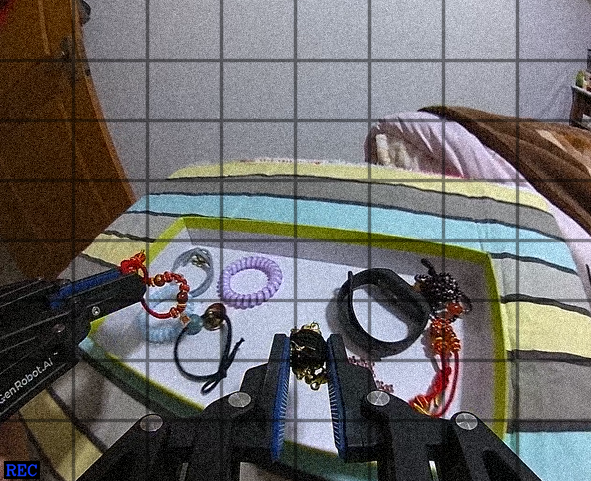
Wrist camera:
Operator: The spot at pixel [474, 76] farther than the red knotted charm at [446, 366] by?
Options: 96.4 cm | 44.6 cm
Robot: 96.4 cm
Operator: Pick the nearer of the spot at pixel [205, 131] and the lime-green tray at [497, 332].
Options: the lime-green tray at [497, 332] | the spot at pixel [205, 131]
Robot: the lime-green tray at [497, 332]
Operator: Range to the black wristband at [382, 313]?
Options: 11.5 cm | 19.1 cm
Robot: 19.1 cm
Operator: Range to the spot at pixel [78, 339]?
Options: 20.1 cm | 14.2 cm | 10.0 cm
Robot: 10.0 cm
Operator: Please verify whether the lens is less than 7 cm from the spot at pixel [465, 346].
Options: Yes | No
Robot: No
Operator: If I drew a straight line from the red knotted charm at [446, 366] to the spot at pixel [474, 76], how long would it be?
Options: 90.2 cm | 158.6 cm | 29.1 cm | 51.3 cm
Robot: 158.6 cm
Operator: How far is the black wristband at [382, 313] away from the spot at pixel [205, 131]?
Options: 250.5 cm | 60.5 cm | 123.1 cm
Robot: 123.1 cm
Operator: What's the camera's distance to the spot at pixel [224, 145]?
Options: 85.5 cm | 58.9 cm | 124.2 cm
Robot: 124.2 cm
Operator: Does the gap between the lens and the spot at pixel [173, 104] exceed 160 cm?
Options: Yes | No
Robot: No
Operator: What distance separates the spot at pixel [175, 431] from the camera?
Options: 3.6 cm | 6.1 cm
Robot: 6.1 cm
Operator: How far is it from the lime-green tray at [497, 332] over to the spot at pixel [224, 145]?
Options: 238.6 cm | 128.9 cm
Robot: 128.9 cm
